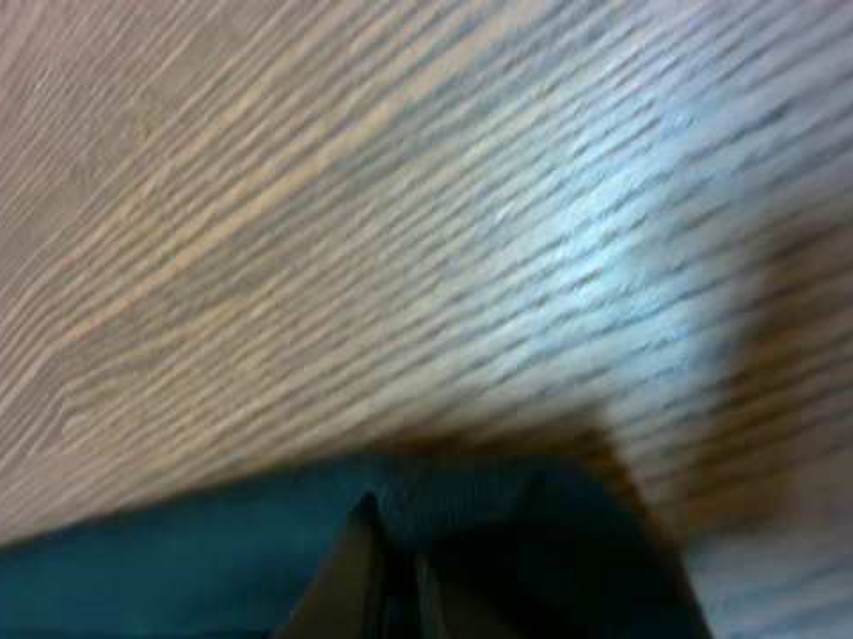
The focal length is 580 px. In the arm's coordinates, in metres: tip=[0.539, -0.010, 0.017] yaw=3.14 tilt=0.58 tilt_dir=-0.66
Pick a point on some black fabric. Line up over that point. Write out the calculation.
Black fabric: pixel (196, 567)
Going straight down, the gripper lands at: (444, 489)
Offset right in the image: about -0.073 m
Offset up in the image: about -0.037 m
Image right, in the arm's axes = (cos(yaw), sin(yaw)) = (cos(3.14), sin(3.14)) = (-1.000, 0.002)
Image up, in the arm's axes = (-sin(yaw), cos(yaw)) = (-0.002, -1.000)
Move = offset right * image right + offset up * image up = -0.073 * (-1.000, 0.002) + (-0.037) * (-0.002, -1.000) = (0.073, 0.037) m
Target = tip + move = (0.539, -0.010) + (0.073, 0.037) = (0.612, 0.027) m
Distance to move = sqrt(0.073^2 + 0.037^2) = 0.082 m
Lined up before moving (within 0.02 m)? 0.082 >= 0.02, so no
